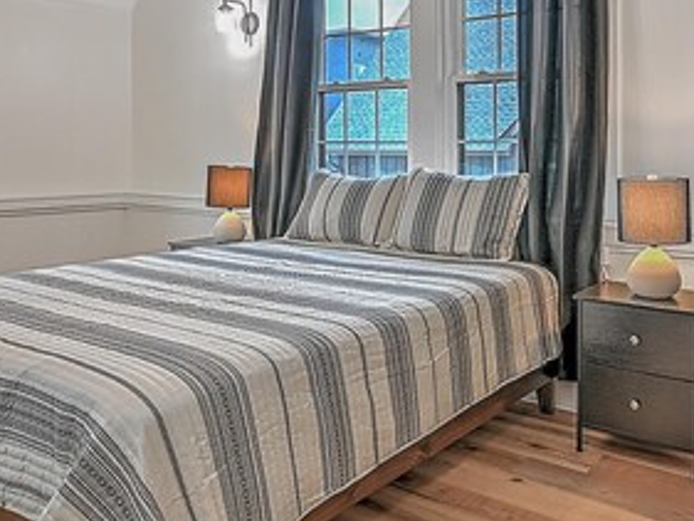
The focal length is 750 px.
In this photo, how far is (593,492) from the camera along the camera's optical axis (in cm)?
267

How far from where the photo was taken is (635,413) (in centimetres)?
285

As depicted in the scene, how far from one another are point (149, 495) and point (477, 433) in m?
1.87

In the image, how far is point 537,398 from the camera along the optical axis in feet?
11.5

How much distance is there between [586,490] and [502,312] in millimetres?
668

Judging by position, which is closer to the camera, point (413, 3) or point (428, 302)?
point (428, 302)

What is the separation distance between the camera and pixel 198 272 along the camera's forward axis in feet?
9.82

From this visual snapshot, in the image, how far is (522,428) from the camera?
327 centimetres

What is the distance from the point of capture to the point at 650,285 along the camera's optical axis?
2.82m

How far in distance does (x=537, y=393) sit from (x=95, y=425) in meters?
2.29

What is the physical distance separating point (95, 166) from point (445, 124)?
277 cm

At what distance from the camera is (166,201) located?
17.4 feet

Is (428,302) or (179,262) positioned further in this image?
(179,262)

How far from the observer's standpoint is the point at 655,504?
2.58m

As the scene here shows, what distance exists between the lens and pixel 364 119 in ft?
13.8

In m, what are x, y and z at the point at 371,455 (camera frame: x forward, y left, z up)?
(2.26, -0.08, -0.55)

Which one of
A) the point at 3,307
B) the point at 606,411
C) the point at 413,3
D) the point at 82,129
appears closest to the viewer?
the point at 3,307

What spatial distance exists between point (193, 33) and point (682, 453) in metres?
3.82

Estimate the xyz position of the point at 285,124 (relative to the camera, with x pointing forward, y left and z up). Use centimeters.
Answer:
(426, 35, 79)

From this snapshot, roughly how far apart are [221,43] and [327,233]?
1.81 metres

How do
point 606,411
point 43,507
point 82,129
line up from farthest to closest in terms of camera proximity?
point 82,129, point 606,411, point 43,507

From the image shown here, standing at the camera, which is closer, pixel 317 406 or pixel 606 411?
pixel 317 406

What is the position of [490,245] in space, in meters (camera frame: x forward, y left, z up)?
(3.26, -0.63, 0.07)
